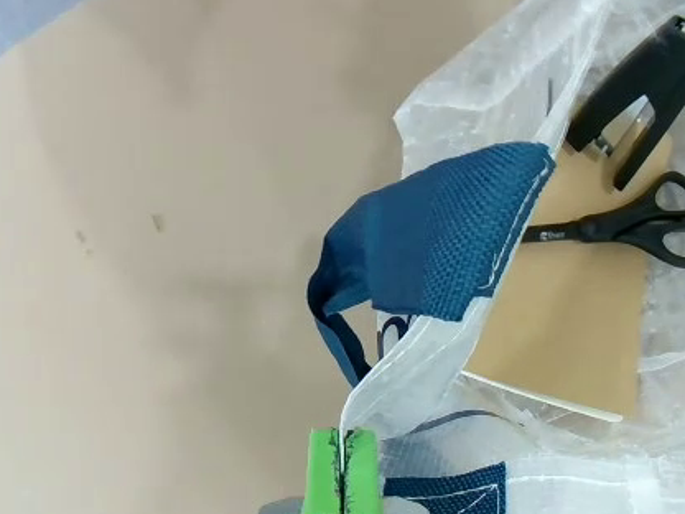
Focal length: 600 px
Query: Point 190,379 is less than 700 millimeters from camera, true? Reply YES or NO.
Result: YES.
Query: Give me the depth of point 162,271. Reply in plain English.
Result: Seen from the camera, point 162,271 lies at a depth of 394 millimeters.
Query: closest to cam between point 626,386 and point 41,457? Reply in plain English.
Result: Weighing point 626,386 against point 41,457 for camera distance, the nearer is point 626,386.
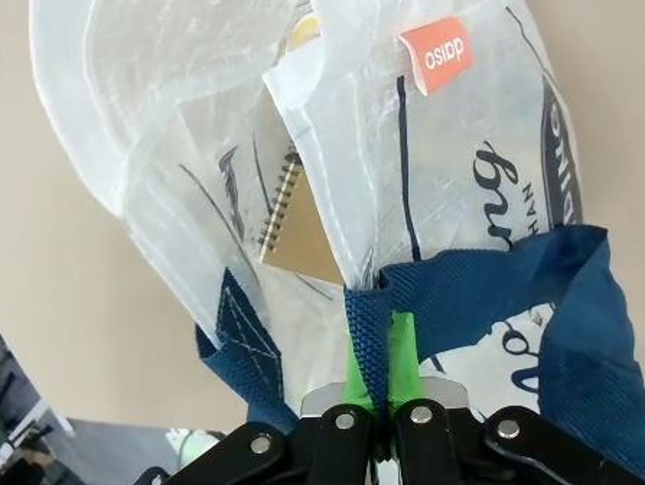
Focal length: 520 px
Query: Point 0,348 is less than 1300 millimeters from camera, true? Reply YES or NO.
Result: NO.
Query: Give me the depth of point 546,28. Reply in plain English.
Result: Seen from the camera, point 546,28 lies at a depth of 312 millimeters.
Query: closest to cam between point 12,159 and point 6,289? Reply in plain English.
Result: Weighing point 12,159 against point 6,289 for camera distance, the nearer is point 12,159.
